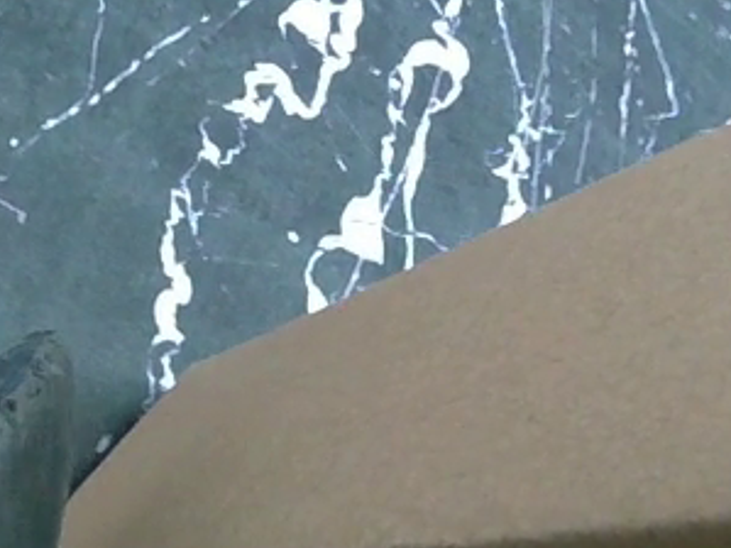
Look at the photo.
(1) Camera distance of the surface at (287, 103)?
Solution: 27.1 cm
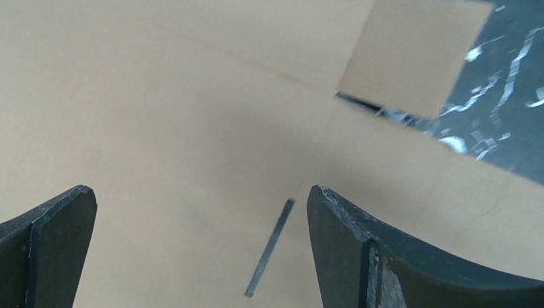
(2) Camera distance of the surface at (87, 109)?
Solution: 26.3 cm
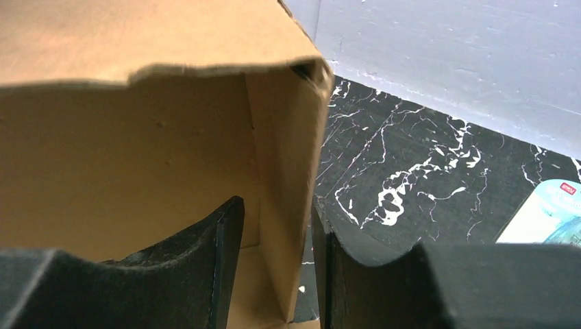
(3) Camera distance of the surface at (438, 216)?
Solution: 25.8 cm
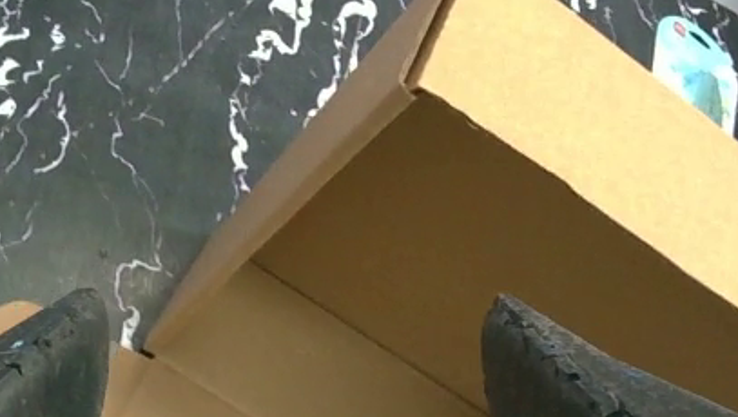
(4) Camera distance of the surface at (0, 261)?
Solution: 27.9 cm
